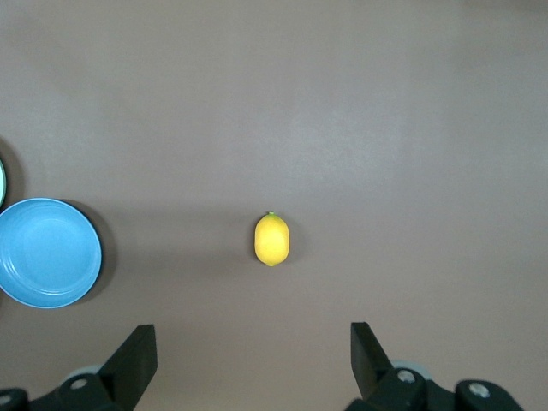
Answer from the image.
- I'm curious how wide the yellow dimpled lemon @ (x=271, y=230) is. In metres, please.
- 0.056 m
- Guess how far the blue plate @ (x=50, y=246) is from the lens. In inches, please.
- 23.3 in
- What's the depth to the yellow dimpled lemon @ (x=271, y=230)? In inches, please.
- 21.7 in
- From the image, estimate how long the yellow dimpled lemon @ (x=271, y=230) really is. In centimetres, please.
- 9.2 cm
